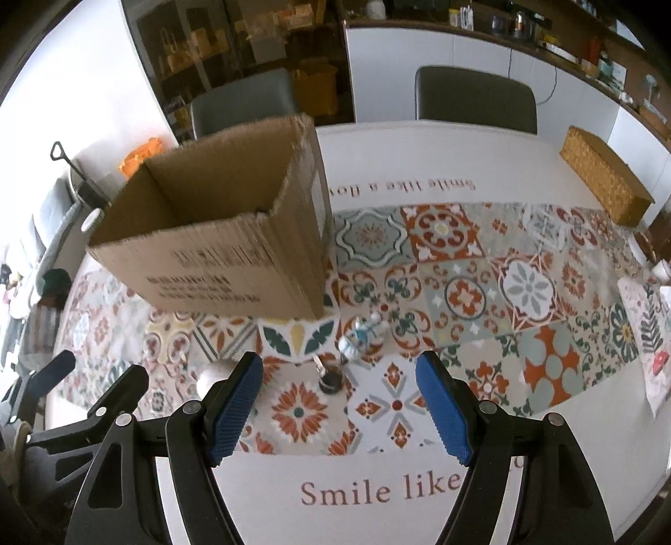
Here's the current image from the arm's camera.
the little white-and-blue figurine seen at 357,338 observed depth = 9 in
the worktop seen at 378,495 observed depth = 7 in
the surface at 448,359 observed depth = 9 in
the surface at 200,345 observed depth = 11 in
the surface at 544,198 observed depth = 13 in
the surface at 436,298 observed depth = 10 in
